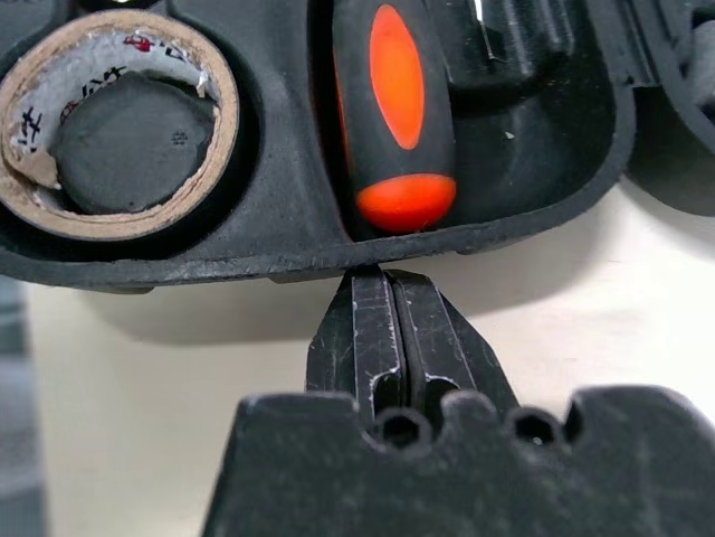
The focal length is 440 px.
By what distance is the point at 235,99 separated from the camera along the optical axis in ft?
0.337

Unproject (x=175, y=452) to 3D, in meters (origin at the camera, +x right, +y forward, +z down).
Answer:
(-0.041, 0.102, 0.043)

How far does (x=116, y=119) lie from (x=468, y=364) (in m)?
0.101

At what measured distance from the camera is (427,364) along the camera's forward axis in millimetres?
66

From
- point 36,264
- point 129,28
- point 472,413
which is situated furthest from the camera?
point 129,28

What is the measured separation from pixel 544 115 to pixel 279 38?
72mm

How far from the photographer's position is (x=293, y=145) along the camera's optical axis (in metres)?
0.105

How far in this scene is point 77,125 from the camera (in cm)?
10.5

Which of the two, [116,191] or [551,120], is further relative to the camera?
[551,120]

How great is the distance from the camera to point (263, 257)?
3.42 inches

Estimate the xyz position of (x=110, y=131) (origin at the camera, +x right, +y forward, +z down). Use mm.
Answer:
(-57, 103, -32)

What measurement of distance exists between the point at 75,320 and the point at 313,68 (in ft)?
0.279

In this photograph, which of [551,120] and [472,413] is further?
[551,120]

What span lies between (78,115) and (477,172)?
10.5 cm

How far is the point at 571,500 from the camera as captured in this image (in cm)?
4.4

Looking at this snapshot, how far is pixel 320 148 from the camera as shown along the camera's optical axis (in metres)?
0.106

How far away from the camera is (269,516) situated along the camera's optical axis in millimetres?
42

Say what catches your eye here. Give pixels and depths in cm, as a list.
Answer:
- tape roll [111,123]: 10.8 cm
- screwdriver handle [397,123]: 9.6 cm
